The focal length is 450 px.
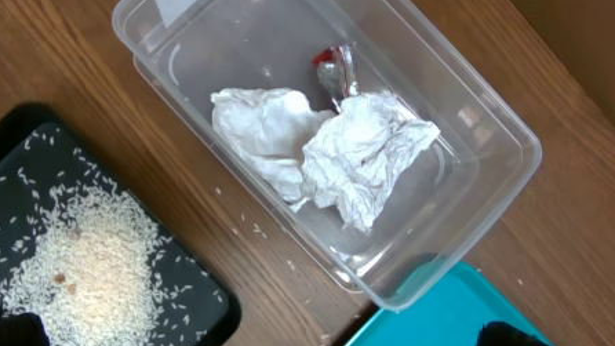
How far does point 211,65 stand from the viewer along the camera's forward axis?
0.429 m

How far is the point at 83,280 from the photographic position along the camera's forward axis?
38.9 centimetres

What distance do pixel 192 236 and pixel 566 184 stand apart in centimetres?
39.0

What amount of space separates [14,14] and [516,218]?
0.537 metres

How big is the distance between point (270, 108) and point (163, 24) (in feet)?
0.399

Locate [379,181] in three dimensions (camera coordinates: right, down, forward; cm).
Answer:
(6.3, 0.7, 40.7)

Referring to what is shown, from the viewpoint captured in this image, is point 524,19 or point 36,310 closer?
point 36,310

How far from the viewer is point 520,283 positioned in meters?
0.475

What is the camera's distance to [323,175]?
1.249ft

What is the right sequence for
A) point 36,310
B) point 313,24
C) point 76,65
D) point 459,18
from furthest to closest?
point 459,18, point 313,24, point 76,65, point 36,310

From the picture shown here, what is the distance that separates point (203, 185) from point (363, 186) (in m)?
0.150

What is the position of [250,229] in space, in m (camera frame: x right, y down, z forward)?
(-0.056, 0.054, 0.427)

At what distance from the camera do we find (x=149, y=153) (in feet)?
1.360

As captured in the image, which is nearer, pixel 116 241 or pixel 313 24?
pixel 116 241

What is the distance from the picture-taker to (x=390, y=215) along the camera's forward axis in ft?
1.486

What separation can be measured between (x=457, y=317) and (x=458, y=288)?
2.8cm

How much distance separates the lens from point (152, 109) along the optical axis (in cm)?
41.9

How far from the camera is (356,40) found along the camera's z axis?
454mm

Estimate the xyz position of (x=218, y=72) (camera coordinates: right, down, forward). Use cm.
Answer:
(-8.7, -9.7, 43.0)

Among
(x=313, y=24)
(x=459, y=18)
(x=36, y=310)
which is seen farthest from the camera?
(x=459, y=18)

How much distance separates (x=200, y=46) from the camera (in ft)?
1.404

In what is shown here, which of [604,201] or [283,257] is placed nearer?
[283,257]

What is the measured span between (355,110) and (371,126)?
0.070 feet
